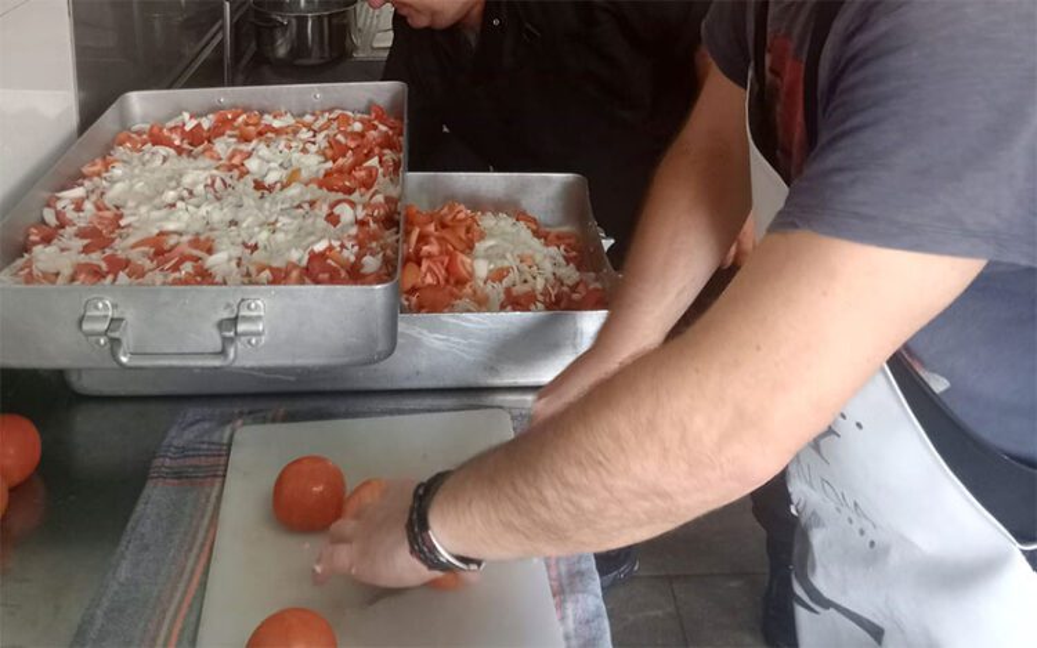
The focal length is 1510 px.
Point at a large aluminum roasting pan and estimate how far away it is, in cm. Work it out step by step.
Position in the image: (427, 335)
Endpoints: (83, 393), (606, 260)
Apparent span = sqrt((606 - 83)^2 + (393 - 260)^2) = 540 px
Real span ≈ 56.3 cm
Distance from the camera = focal length * real span / apparent span = 1510 * 56.3 / 540 = 157.4 cm
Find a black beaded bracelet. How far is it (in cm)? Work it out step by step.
Position in the image: (425, 534)
Endpoints: (416, 487), (445, 571)
Apparent span = sqrt((445 - 416)^2 + (571 - 487)^2) = 89 px
Real span ≈ 7.5 cm
Distance from the camera = focal length * real span / apparent span = 1510 * 7.5 / 89 = 127.2 cm
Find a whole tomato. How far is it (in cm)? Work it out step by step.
Position in the image: (309, 493)
Endpoints: (289, 528), (328, 459)
Apparent span = sqrt((328 - 289)^2 + (528 - 459)^2) = 79 px
Real span ≈ 7.3 cm
Distance from the camera = focal length * real span / apparent span = 1510 * 7.3 / 79 = 139.5 cm
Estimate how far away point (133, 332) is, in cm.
141.0
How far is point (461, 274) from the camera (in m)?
1.682
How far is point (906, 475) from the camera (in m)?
1.337
